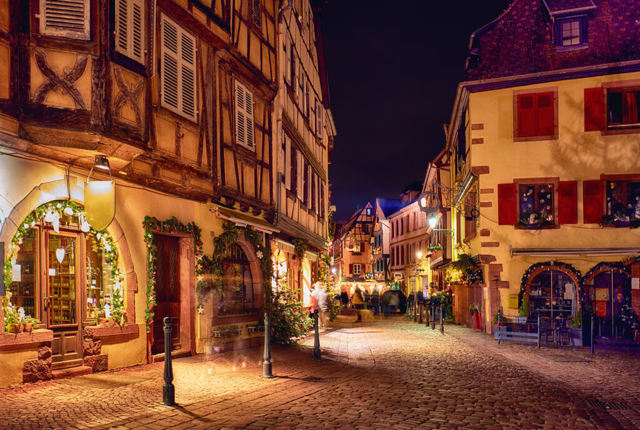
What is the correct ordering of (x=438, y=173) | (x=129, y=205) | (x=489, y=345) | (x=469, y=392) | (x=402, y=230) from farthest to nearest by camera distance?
1. (x=402, y=230)
2. (x=438, y=173)
3. (x=489, y=345)
4. (x=129, y=205)
5. (x=469, y=392)

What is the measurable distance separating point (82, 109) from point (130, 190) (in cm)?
235

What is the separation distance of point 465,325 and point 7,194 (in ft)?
61.4

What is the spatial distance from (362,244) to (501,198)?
187 ft

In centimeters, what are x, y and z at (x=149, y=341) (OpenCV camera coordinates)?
(-324, 240, 1066)

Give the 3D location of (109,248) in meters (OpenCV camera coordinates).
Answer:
(-3.78, 0.59, 10.09)

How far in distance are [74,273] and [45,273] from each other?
0.62 meters

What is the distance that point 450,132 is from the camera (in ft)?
93.5

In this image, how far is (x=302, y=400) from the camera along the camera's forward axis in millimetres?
7633

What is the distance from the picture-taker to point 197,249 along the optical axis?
12156 millimetres

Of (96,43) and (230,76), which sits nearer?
(96,43)

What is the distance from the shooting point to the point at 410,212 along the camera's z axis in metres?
49.0

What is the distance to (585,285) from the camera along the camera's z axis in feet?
60.4

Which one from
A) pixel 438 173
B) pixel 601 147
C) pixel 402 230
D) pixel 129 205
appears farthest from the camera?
pixel 402 230

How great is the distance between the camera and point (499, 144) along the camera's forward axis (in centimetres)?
1973

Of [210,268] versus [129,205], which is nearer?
[129,205]

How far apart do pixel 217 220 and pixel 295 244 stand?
6379mm

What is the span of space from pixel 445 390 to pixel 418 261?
126ft

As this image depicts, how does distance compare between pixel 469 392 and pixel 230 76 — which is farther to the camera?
pixel 230 76

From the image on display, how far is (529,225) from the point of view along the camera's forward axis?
1912cm

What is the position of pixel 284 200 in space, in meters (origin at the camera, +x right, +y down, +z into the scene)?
(-1.11, -0.44, 17.34)

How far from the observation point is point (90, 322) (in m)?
9.91

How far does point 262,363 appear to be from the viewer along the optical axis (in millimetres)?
10594
